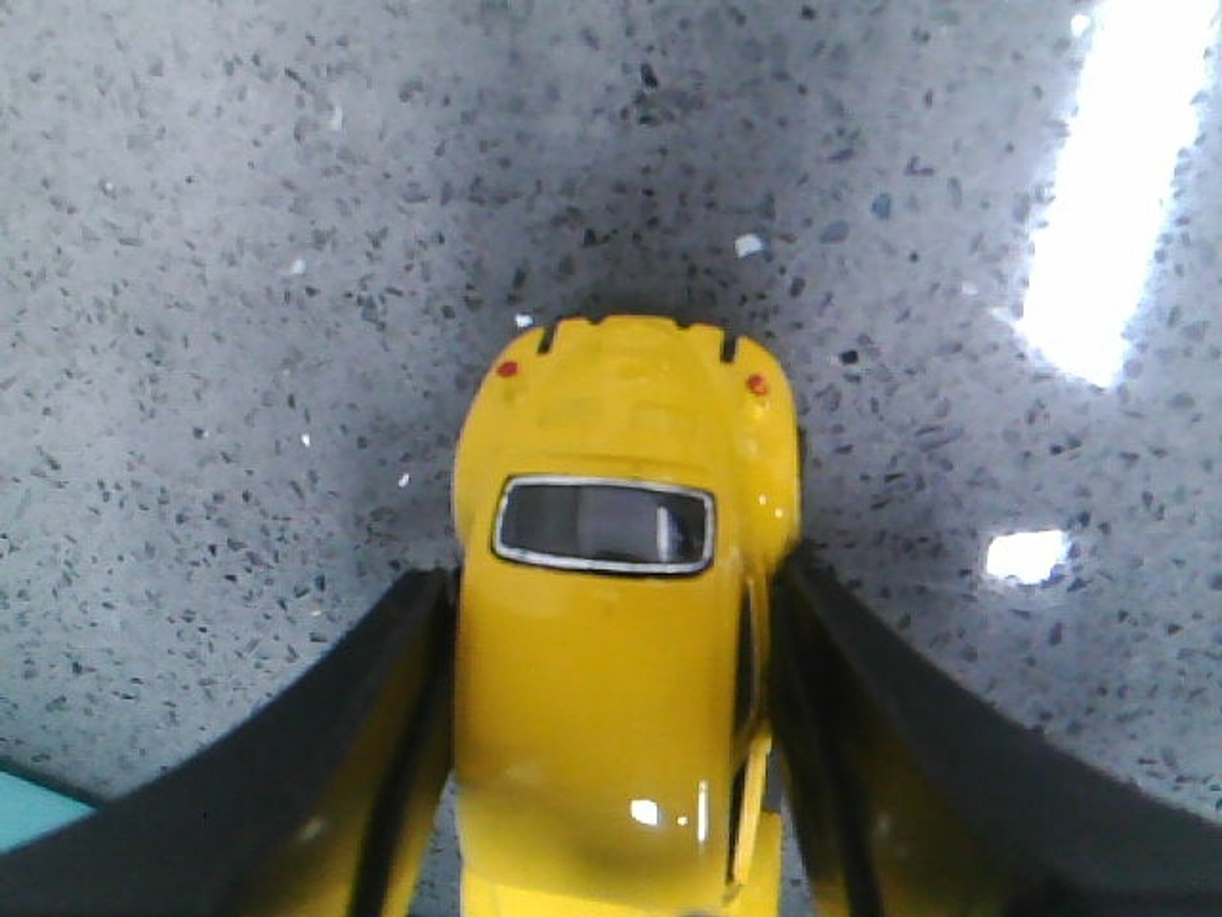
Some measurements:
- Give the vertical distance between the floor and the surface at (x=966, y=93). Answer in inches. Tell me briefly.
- Its height is 0.0 inches.
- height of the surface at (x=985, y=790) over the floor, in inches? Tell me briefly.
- It's 2.6 inches up.
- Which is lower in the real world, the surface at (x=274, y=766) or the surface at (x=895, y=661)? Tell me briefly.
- The surface at (x=895, y=661) is lower.
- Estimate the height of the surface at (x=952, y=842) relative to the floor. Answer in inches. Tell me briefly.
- It's 2.7 inches up.
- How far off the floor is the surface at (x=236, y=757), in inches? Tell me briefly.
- It's 3.0 inches up.
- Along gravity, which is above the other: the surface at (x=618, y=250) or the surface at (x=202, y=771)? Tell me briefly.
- It's the surface at (x=202, y=771).
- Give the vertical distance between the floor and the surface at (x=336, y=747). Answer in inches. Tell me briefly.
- It's 2.9 inches up.
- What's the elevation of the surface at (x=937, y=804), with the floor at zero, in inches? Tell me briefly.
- Its height is 2.6 inches.
